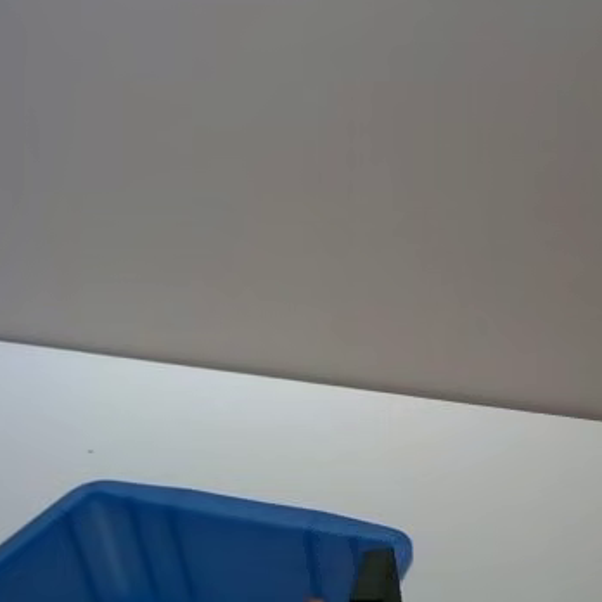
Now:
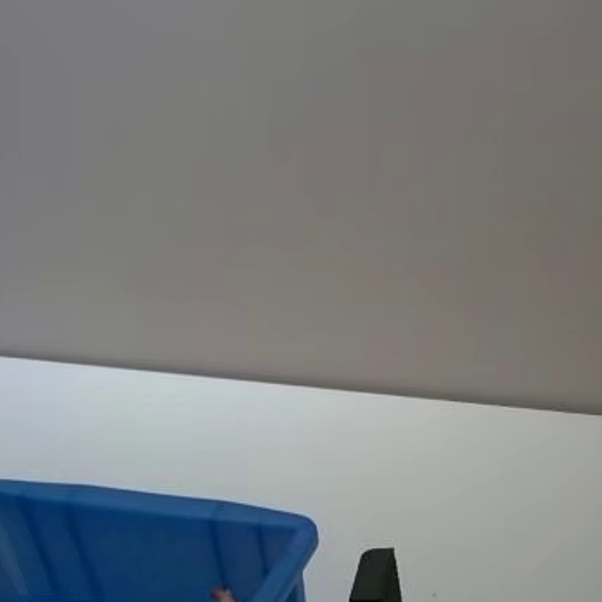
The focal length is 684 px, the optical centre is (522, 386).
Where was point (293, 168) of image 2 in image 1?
[381, 179]
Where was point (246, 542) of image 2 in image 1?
[341, 553]
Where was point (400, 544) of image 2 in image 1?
[484, 558]
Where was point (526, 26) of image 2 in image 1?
out of view
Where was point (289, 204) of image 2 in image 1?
[376, 214]
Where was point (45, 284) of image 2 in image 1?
[140, 289]
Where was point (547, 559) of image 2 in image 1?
out of view
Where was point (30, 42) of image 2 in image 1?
[139, 58]
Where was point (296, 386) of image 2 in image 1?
[375, 394]
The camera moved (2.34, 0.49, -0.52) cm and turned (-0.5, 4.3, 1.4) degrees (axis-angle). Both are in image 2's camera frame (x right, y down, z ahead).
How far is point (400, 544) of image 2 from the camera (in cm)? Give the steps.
Same point in image 1: (484, 558)
Lens distortion: small
Corrected for the turn = (484, 558) rotated by (0.5, -4.3, -1.4) degrees = (437, 554)
Disparity in x = 437 - 400 = 37 px
Pixels from centre = 437 - 522 = -85 px
Depth = (focal length · move right - pixels from centre · move ahead) / disparity = (684 · 2.34 - (-85) · (-0.52)) / 37 = (1600.56 - 44.2) / 37 = 1556.36 / 37 = 42.1 cm
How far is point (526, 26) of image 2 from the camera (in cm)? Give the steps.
Same point in image 1: out of view, so can't triangulate
Estimated depth ≈ 44.1 cm
